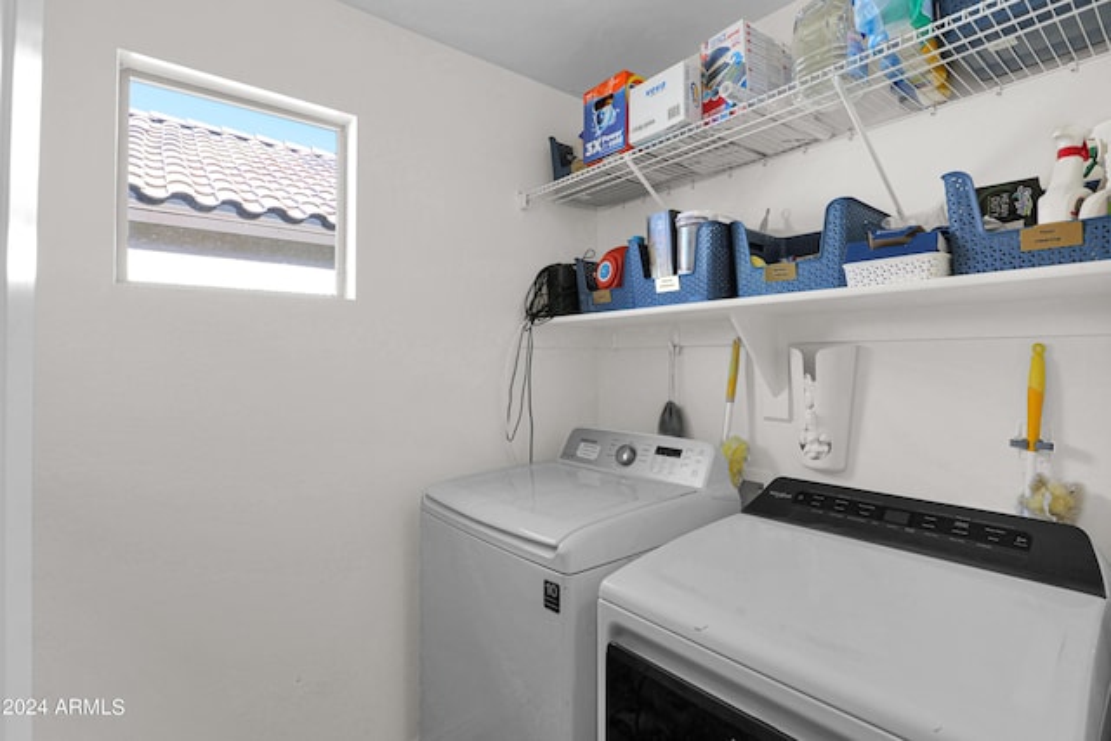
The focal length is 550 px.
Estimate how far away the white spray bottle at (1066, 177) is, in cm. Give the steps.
Endpoints: (1069, 128), (1046, 224)
Real size ≈ 19.1 cm
Size in pixels = √((1069 - 1046)² + (224 - 128)²) = 99 px
Depth = focal length · real size / size in pixels = 550 · 19.1 / 99 = 106.1 cm
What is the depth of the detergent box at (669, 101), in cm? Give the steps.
Endpoints: (696, 56), (631, 145)
Real size ≈ 32.3 cm
Size in pixels = √((696 - 631)² + (145 - 56)²) = 110 px
Depth = focal length · real size / size in pixels = 550 · 32.3 / 110 = 161.5 cm
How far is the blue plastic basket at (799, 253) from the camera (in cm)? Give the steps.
Endpoints: (731, 234), (886, 219)
Real size ≈ 38.7 cm
Size in pixels = √((886 - 731)² + (234 - 219)²) = 156 px
Depth = focal length · real size / size in pixels = 550 · 38.7 / 156 = 136.4 cm
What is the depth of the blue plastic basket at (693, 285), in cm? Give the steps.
Endpoints: (626, 267), (735, 267)
Real size ≈ 30.9 cm
Size in pixels = 735 - 626 = 109 px
Depth = focal length · real size / size in pixels = 550 · 30.9 / 109 = 155.9 cm
